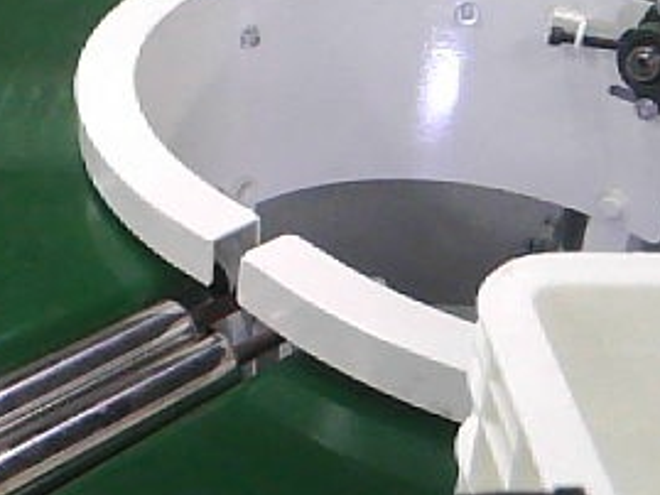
**Question:** From the camera, how far is pixel column 420, row 464, in metres? Round it.
**Answer:** Roughly 0.58 meters

**Question:** Depth estimate for pixel column 393, row 1, please. Use metres. Round it.
**Answer:** Roughly 1.06 meters

**Question:** Say the depth of pixel column 69, row 403. Use metres. Round it.
**Answer:** Roughly 0.59 meters

**Question:** Pixel column 580, row 94: less than 0.8 meters from camera?
**Answer:** No

**Question:** In this picture, how far from the camera is pixel column 624, row 332, in metres? Round it.
**Answer:** Roughly 0.33 meters

**Question:** What depth would a depth sensor at the camera report for pixel column 572, row 64, in metres? Round it.
**Answer:** Roughly 1.07 meters

**Question:** Give me the range from the camera to pixel column 145, row 224. Use metres. Round it.
**Answer:** Roughly 0.69 meters

